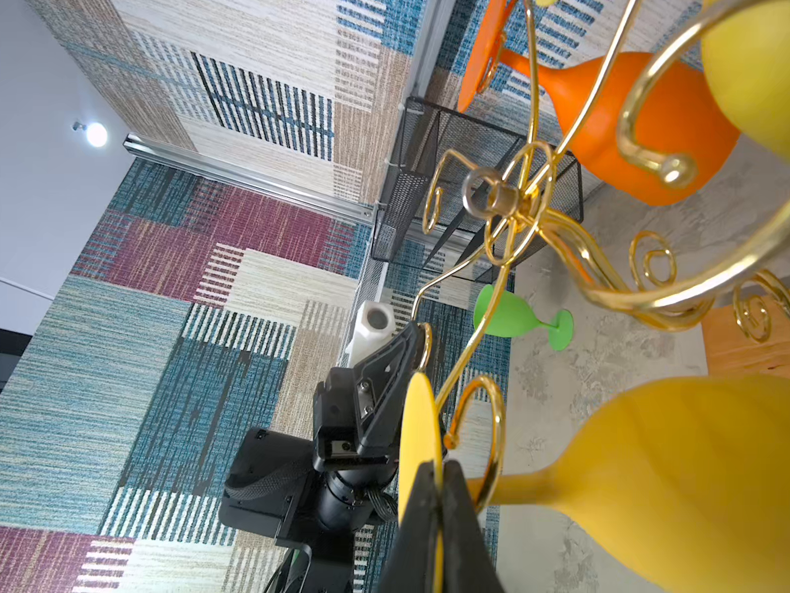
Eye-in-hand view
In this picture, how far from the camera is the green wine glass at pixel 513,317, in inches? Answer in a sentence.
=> The camera is separated from the green wine glass at pixel 513,317 by 22.8 inches.
